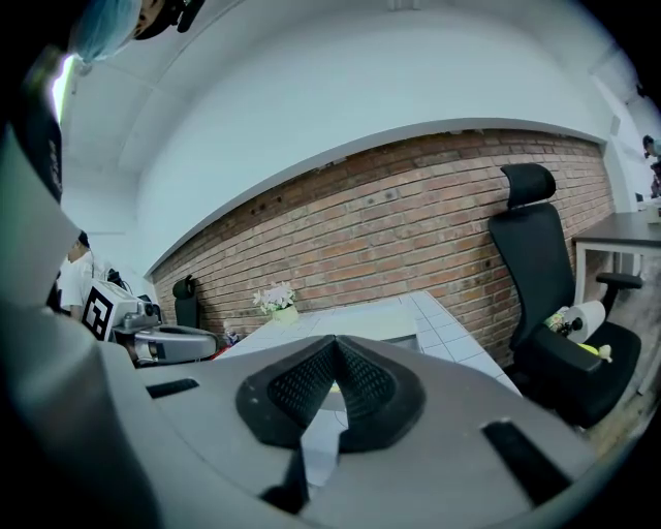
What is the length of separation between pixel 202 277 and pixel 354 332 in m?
1.338

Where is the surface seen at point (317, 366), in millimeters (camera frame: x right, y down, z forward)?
(-9, 59, 78)

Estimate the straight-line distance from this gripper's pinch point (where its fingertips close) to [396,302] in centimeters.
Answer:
60.0

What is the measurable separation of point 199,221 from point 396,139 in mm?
1207

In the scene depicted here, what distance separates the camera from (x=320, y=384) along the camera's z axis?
80 mm

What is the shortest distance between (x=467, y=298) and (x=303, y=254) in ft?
2.730

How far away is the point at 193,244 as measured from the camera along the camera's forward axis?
3.536ft

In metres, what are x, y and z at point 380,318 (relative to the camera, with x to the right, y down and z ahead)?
(0.121, 0.145, 0.373)

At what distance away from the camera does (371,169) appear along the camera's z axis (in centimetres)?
65.6

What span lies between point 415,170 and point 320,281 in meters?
0.695

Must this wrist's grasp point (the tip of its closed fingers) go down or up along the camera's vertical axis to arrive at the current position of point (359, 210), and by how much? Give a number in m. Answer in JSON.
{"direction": "up", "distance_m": 0.289}

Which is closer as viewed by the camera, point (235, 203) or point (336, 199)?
point (336, 199)

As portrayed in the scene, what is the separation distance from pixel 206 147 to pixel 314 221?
1.001m

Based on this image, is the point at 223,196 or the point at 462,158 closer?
the point at 462,158

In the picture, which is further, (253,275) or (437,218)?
(253,275)

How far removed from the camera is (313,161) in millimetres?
624

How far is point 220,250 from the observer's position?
3.184 feet

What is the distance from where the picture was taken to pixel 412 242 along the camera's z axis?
0.642 m

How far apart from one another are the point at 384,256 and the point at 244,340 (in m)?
0.736

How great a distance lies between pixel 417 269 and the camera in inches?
25.42

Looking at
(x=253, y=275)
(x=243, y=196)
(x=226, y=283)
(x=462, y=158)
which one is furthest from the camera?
(x=226, y=283)

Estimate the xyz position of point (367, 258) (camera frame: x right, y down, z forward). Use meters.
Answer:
(0.157, -0.013, 0.704)

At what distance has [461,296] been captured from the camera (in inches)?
23.45

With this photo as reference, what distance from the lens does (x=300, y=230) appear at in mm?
782

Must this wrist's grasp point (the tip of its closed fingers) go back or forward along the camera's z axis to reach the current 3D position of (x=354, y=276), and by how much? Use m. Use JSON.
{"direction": "forward", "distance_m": 0.621}

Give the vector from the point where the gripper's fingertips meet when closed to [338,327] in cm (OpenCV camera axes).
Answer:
(2.1, 11.9, 28.5)

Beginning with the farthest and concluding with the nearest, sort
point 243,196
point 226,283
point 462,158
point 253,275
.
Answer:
1. point 226,283
2. point 253,275
3. point 243,196
4. point 462,158
